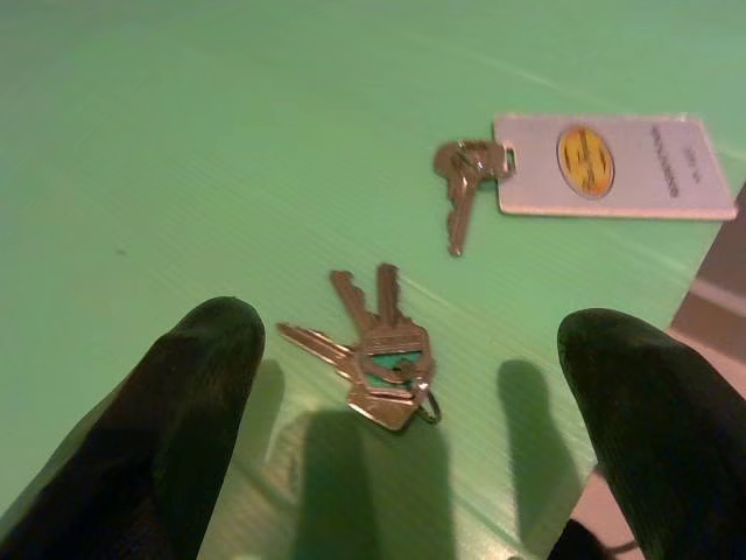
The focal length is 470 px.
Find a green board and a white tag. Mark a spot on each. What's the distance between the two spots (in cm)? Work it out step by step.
Green board: at (176, 140), depth ≈ 22.7 cm
White tag: at (606, 166), depth ≈ 19.2 cm
Offset across the image ≈ 19.2 cm
Depth offset = 22.7 − 19.2 = 3.5 cm
Distance = √(offset across the image² + depth offset²) = √(19.2² + 3.5²) = 19.5 cm
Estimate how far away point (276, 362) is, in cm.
16.1
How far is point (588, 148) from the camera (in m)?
0.198
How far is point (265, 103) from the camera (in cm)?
23.4
